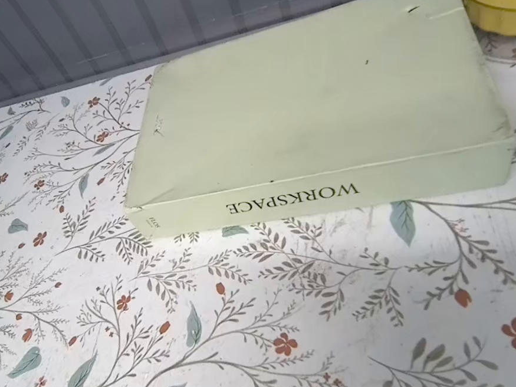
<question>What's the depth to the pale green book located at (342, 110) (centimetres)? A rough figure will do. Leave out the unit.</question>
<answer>29</answer>
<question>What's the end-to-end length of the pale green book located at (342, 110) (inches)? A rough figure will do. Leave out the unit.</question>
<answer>11</answer>
